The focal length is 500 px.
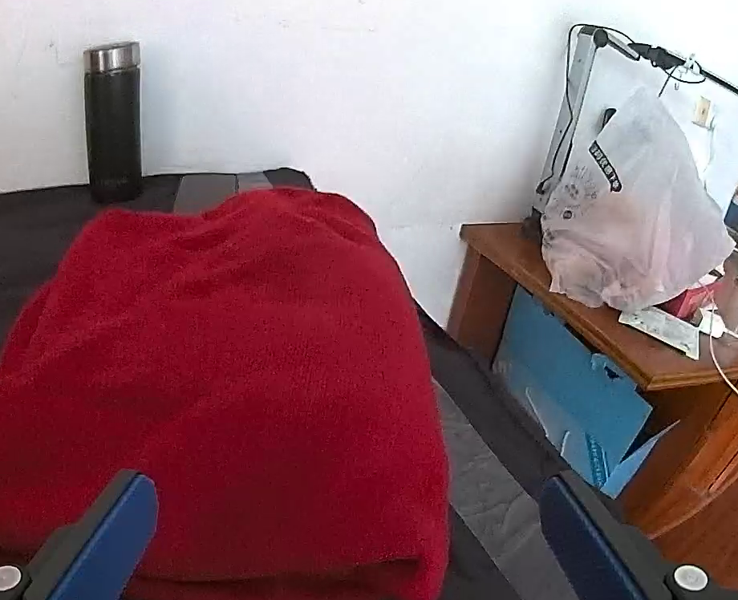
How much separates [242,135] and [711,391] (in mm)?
893

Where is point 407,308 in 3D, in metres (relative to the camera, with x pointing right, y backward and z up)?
(0.023, -0.286, -0.005)

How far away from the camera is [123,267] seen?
29.6 cm

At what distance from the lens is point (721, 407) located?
0.719 meters

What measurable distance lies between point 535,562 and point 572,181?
2.269 ft

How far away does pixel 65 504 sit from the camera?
16.8 cm

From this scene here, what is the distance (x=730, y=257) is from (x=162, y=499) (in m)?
1.470

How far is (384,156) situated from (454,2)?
275 mm

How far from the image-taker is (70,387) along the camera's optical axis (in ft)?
0.680

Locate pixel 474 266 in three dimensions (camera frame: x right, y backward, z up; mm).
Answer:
(202, -922, 64)

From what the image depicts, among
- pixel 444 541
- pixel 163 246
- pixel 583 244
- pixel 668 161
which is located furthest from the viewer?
pixel 583 244

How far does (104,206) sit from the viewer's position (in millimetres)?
521

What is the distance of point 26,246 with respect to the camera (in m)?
0.420

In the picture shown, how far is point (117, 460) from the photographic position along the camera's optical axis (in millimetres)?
186

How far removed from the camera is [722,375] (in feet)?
1.991

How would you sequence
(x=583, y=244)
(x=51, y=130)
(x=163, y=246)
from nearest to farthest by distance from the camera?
(x=163, y=246)
(x=51, y=130)
(x=583, y=244)

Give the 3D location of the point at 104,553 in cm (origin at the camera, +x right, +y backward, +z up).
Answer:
(-5.1, -7.6, -4.9)

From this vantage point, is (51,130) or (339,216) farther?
(51,130)

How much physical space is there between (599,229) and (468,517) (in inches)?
23.71

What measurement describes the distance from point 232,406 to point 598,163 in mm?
723

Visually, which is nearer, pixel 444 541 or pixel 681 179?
pixel 444 541

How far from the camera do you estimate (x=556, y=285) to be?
72.9 centimetres

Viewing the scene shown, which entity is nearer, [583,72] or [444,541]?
[444,541]
